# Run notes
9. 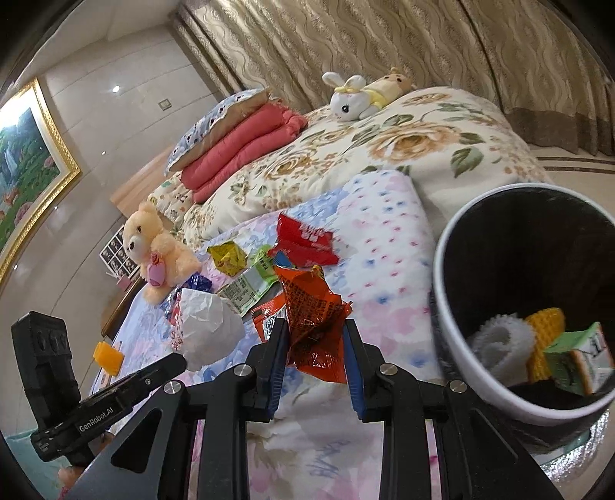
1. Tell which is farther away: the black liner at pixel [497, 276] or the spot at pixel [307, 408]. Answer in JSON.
{"answer": "black liner at pixel [497, 276]"}
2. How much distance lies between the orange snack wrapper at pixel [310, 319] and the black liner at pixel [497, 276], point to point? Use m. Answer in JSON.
{"answer_m": 0.212}
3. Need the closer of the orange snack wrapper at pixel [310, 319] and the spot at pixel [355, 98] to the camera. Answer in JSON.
{"answer": "orange snack wrapper at pixel [310, 319]"}
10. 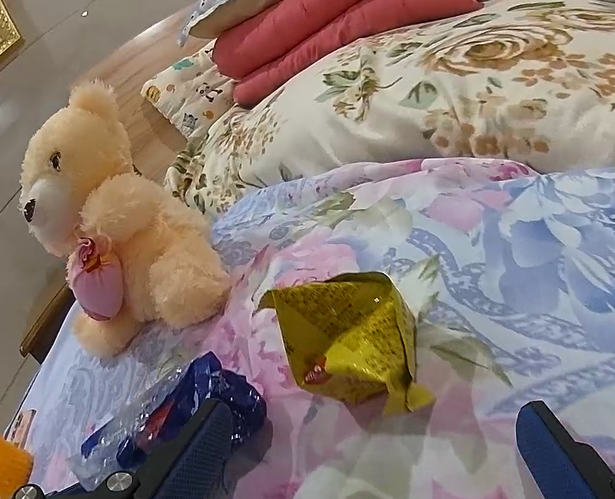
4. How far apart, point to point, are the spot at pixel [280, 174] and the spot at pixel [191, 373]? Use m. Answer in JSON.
{"answer_m": 0.460}
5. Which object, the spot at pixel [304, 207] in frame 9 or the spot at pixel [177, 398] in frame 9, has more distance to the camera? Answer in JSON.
{"answer": "spot at pixel [304, 207] in frame 9"}
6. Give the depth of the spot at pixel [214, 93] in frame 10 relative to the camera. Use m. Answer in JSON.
{"answer_m": 0.993}
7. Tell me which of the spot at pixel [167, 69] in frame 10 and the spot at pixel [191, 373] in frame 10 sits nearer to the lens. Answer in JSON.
{"answer": "spot at pixel [191, 373] in frame 10"}
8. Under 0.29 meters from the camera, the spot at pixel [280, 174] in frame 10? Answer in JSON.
{"answer": false}
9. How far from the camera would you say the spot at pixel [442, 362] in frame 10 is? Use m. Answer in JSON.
{"answer_m": 0.140}
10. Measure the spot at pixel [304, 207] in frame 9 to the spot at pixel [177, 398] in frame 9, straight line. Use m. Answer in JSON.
{"answer_m": 0.389}
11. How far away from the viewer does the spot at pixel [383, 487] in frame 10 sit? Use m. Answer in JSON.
{"answer_m": 0.114}
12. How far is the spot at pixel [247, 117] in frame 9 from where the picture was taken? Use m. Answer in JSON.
{"answer_m": 0.794}
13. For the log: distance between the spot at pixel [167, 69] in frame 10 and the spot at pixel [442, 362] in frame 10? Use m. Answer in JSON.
{"answer_m": 1.142}
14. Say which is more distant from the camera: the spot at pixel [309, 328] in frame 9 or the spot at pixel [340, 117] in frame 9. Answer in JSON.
{"answer": "spot at pixel [340, 117] in frame 9"}
